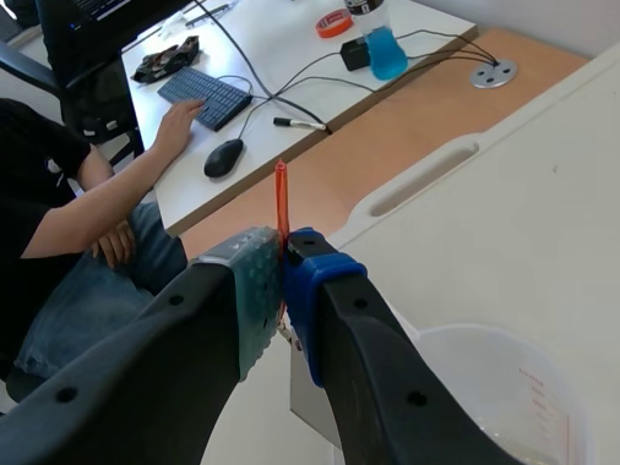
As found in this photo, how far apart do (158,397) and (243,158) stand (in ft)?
2.89

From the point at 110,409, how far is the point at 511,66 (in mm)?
865

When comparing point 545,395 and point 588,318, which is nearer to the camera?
point 545,395

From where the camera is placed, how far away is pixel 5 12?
2.89m

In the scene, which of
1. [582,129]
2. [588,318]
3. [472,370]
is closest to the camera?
[472,370]

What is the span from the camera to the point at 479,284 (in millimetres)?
309

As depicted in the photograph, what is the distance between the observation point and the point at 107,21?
3.780 feet

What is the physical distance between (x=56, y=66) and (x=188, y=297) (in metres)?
2.58

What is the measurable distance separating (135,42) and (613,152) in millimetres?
1778

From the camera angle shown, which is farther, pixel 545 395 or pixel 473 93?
pixel 473 93

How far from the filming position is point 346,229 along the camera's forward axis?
15.26 inches

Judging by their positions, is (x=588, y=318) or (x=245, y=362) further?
(x=588, y=318)

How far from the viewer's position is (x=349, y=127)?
0.87 metres

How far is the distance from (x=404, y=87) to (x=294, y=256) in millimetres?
834

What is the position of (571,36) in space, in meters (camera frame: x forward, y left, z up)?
(0.734, -0.412, 0.311)

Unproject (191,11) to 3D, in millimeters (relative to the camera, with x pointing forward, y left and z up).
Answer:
(1700, 417, 780)

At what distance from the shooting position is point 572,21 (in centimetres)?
71.5

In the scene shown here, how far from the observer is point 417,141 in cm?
76.9

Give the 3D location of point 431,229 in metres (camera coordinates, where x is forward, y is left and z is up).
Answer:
(0.354, -0.091, 0.002)

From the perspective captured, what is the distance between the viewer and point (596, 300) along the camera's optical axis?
0.27 m

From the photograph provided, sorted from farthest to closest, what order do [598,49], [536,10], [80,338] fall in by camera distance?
1. [80,338]
2. [536,10]
3. [598,49]

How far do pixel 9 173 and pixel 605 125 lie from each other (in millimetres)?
1133

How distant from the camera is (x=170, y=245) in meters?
1.18
